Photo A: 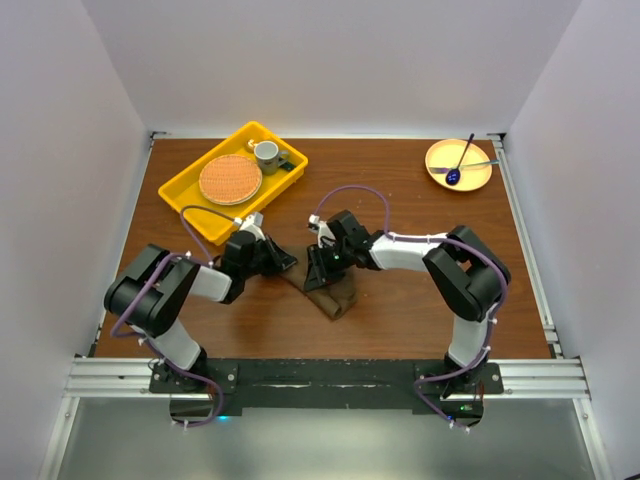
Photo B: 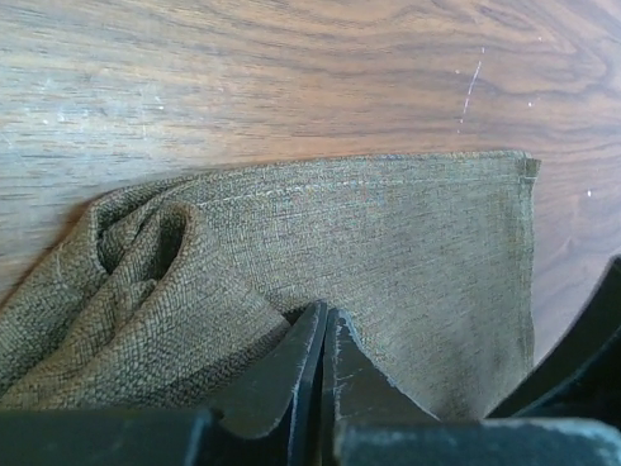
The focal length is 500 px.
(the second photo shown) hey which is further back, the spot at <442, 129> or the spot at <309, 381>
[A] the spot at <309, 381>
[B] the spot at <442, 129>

B

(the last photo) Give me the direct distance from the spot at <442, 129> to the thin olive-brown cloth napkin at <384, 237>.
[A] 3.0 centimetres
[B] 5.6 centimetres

B

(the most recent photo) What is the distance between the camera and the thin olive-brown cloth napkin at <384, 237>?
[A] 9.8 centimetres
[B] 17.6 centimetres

B

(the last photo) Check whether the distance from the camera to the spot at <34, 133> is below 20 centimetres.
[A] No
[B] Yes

B

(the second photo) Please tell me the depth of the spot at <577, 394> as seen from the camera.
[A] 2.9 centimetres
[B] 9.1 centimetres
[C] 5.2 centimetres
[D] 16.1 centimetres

D

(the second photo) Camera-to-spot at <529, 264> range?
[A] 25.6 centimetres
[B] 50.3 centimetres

A

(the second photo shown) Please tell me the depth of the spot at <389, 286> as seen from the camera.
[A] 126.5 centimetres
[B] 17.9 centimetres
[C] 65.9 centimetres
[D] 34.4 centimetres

B

